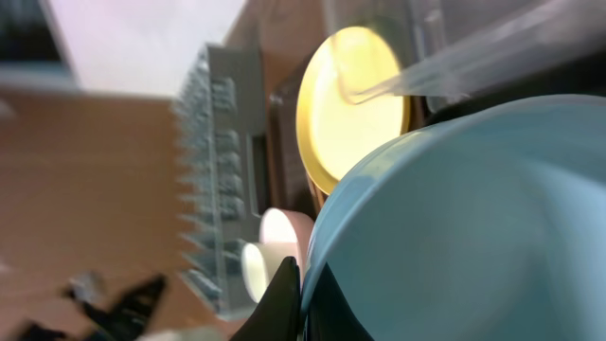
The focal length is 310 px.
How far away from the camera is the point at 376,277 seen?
0.123 m

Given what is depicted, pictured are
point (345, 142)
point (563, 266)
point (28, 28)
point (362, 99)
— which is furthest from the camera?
point (28, 28)

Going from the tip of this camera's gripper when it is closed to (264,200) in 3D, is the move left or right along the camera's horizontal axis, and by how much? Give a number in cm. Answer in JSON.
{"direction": "left", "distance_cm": 6.4}

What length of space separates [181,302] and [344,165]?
3.076ft

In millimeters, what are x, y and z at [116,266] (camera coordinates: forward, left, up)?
(980, 589, -313)

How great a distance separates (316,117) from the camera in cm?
40.1

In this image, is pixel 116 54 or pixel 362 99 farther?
pixel 116 54

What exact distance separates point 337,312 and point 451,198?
0.078 meters

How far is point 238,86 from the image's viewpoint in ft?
1.829

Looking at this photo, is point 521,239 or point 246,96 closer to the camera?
point 521,239

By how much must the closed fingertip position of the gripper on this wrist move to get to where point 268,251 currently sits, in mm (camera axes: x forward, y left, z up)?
(297, 40, -70)

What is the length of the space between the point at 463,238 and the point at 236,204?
44.6 cm

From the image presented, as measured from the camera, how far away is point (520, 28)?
7.76 inches

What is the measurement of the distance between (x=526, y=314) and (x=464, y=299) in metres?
0.023

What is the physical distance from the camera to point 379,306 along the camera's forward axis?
0.124m

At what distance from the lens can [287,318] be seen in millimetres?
64

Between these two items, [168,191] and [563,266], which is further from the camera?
[168,191]

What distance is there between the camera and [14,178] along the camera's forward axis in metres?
0.873

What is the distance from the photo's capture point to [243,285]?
1.708ft

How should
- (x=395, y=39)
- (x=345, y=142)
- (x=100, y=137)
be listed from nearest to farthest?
(x=395, y=39) < (x=345, y=142) < (x=100, y=137)

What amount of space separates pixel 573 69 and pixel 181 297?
1.147 m

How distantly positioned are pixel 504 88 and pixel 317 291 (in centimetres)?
20.6

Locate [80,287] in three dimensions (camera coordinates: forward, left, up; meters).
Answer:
(0.464, 0.336, -0.181)

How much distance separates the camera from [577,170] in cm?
10.5

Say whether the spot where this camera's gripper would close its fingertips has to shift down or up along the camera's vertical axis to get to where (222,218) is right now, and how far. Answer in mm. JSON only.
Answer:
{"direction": "down", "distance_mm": 48}

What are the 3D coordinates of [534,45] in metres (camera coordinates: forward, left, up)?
(0.190, -0.147, 0.077)

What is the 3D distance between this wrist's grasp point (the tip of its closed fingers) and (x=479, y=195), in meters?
0.078
